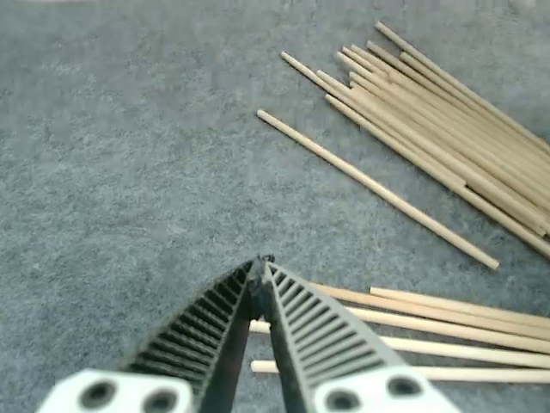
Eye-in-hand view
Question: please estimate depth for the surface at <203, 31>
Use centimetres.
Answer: Roughly 38.5 cm.

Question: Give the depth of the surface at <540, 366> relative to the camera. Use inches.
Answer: The surface at <540, 366> sits about 7.3 in away.

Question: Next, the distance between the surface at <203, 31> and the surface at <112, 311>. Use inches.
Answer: Best guess: 11.2 in.

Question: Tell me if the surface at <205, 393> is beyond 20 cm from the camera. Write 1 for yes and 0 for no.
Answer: 0

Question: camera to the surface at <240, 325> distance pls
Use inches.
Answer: Close to 4.4 in.

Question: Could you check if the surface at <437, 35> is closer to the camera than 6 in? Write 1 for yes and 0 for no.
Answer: 0

